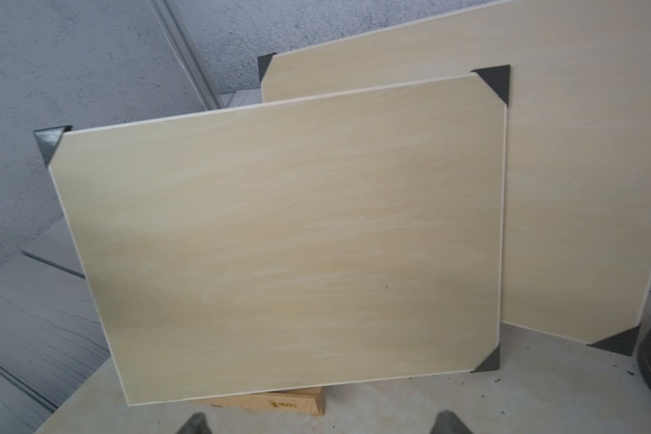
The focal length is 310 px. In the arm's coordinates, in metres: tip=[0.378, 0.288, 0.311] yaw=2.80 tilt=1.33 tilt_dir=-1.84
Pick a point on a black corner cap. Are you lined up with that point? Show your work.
Black corner cap: at (49, 136)
Going straight down, the gripper lands: below the picture
Gap right in the picture ≈ -0.252 m
Gap up in the picture ≈ 0.236 m
Picture right, in the arm's axes = (cos(yaw), sin(yaw)) = (cos(2.80), sin(2.80)) = (-0.942, 0.335)
Picture up, in the arm's axes = (-sin(yaw), cos(yaw)) = (-0.335, -0.942)
Move = gap right · picture right + gap up · picture up = -0.252 · (-0.942, 0.335) + 0.236 · (-0.335, -0.942) = (0.158, -0.307) m
Goal = tip + move = (0.378, 0.288) + (0.158, -0.307) = (0.536, -0.019) m
Length of the move = √(0.158² + (-0.307)²) = 0.345 m
Lined up (within 0.02 m)? 0.345 ≥ 0.02, so no
